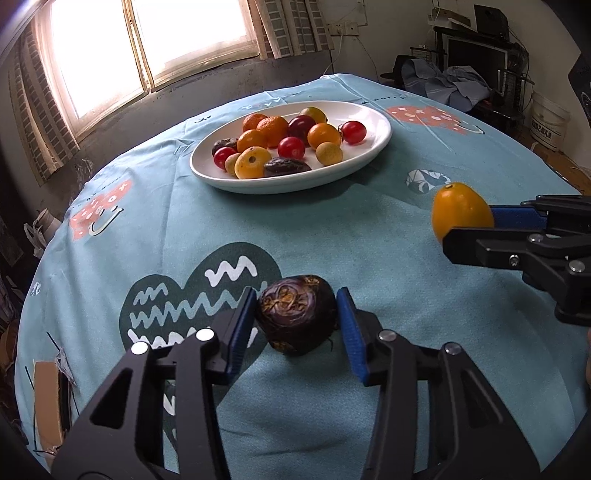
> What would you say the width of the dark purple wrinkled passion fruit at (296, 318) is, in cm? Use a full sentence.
The dark purple wrinkled passion fruit at (296, 318) is roughly 4.3 centimetres across.
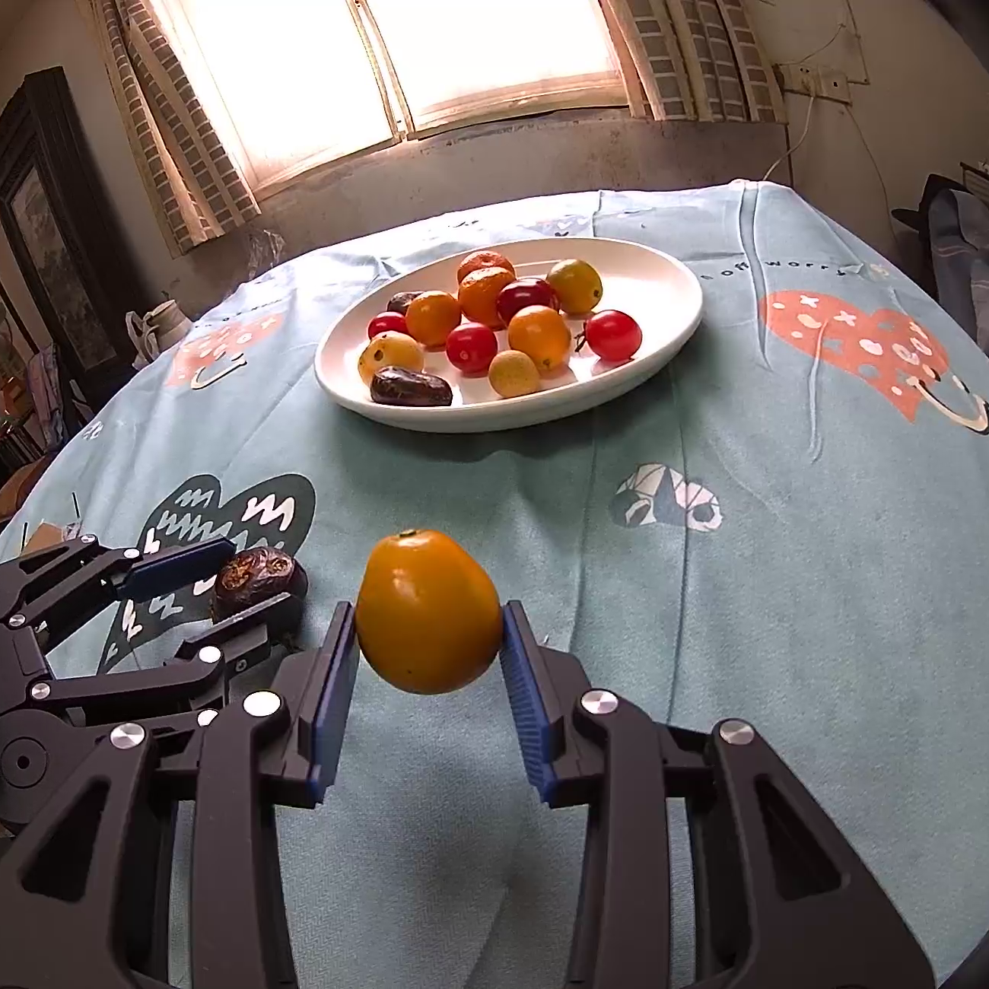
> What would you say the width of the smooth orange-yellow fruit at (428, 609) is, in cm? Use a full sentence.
The smooth orange-yellow fruit at (428, 609) is roughly 3.6 centimetres across.
